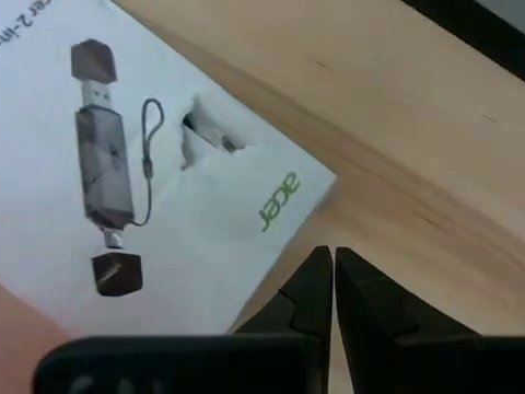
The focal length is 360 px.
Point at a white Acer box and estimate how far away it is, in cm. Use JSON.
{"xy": [135, 195], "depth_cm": 11.8}
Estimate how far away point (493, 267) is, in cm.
15.2
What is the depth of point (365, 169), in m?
0.151
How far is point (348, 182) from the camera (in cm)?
14.8
